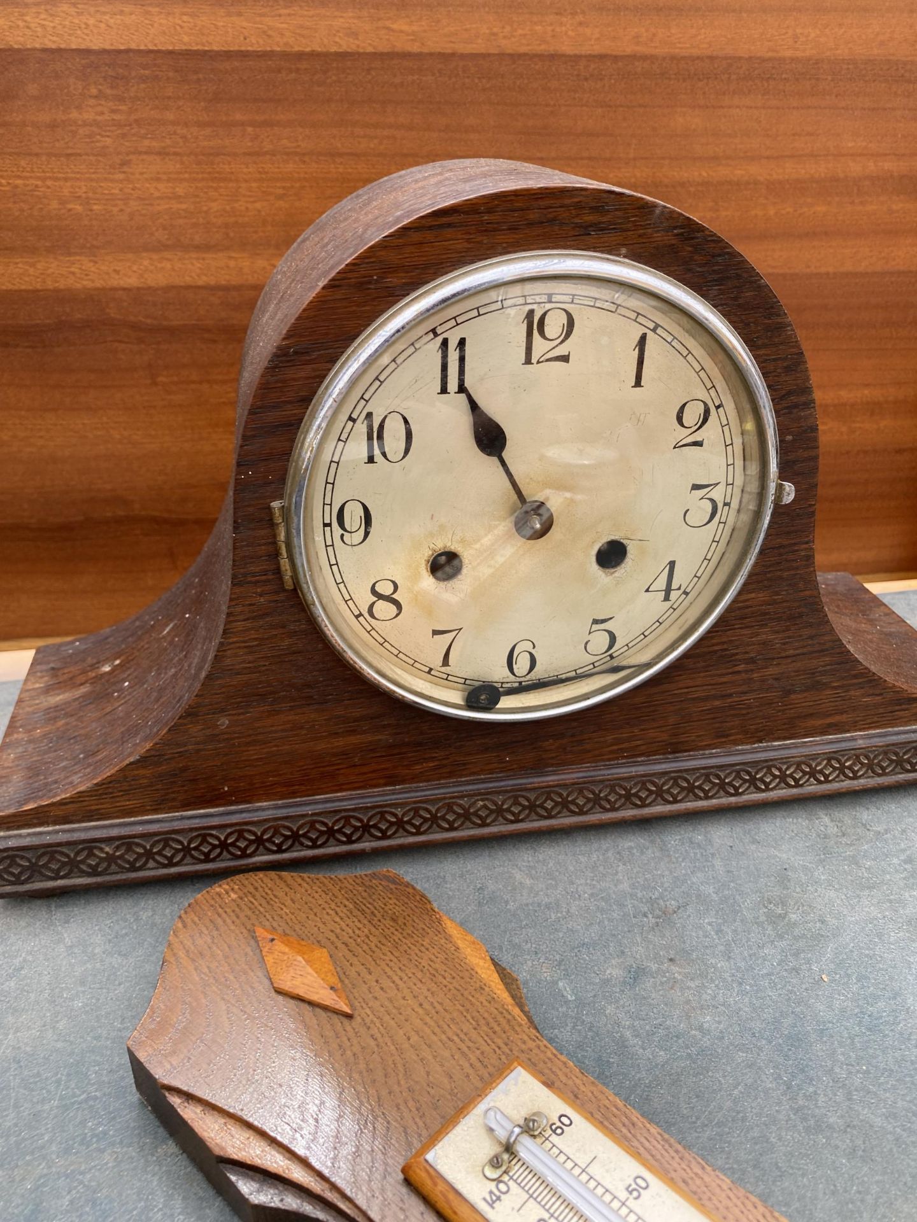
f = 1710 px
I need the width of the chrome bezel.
158 millimetres

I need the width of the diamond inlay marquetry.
20 millimetres

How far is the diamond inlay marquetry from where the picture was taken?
542 millimetres

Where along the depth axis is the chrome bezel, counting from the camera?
530 millimetres

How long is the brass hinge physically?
29 millimetres

